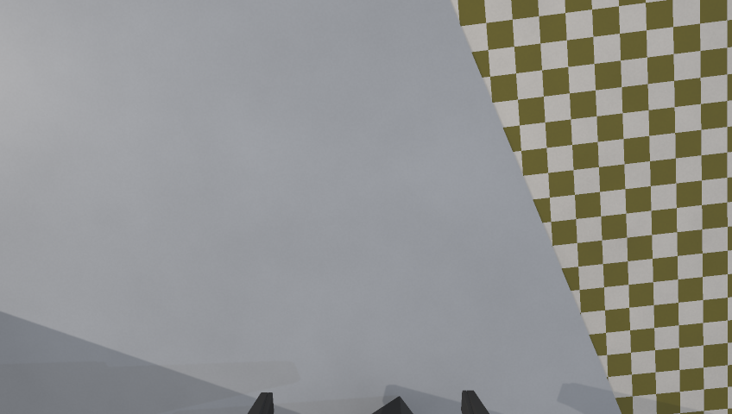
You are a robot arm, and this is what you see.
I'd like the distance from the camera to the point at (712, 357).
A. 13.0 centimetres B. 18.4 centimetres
B.
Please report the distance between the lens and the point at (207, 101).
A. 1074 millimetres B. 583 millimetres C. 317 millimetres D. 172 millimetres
D.
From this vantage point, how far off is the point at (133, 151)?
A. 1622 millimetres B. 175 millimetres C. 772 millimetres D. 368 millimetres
B.
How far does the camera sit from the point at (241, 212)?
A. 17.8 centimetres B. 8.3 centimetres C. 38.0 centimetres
A.
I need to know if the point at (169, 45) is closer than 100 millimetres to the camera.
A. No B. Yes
A.
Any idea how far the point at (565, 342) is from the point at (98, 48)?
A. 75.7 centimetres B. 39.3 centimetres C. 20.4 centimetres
C.
